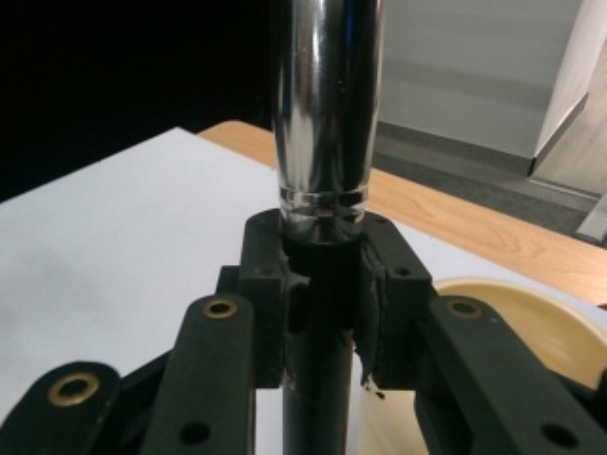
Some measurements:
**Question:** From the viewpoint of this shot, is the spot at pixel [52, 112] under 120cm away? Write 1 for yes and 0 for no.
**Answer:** 1

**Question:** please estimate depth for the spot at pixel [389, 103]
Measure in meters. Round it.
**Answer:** Approximately 1.78m

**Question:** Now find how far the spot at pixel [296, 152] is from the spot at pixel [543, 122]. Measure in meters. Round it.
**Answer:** Approximately 1.66m

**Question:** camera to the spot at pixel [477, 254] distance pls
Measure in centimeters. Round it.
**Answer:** Approximately 38cm

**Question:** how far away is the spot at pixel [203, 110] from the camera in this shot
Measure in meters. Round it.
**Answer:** Approximately 1.14m

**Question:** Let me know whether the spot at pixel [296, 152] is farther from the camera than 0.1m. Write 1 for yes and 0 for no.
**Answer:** 0

